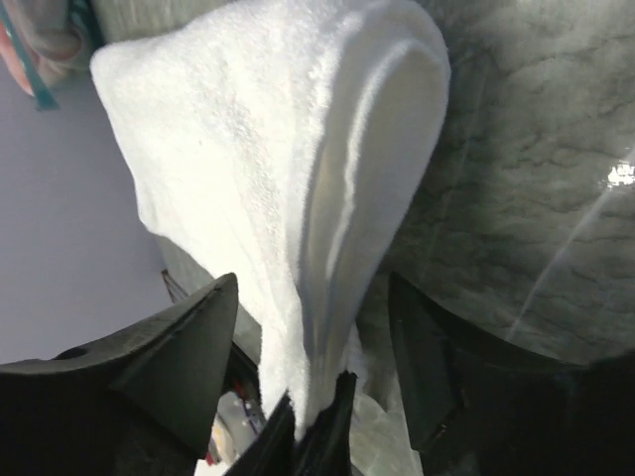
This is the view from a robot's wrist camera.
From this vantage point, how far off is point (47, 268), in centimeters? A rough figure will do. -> Around 64cm.
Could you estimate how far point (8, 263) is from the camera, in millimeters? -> Around 607mm.
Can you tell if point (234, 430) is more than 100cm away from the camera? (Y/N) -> N
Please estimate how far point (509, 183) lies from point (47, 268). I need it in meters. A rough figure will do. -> It's about 0.74m.
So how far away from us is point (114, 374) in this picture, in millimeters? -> It's 65mm away.
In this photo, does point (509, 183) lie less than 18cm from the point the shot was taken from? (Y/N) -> Y
